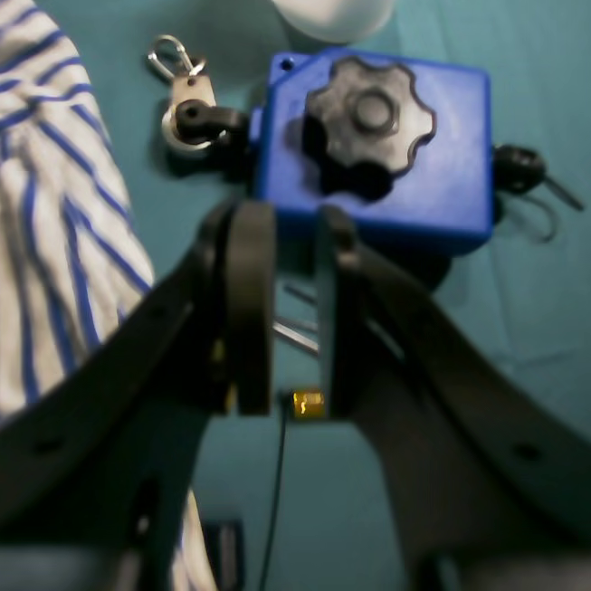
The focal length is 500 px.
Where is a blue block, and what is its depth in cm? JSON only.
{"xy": [431, 216], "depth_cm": 24.7}
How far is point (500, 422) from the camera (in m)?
0.060
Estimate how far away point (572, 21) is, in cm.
33.9
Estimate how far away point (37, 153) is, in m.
0.257
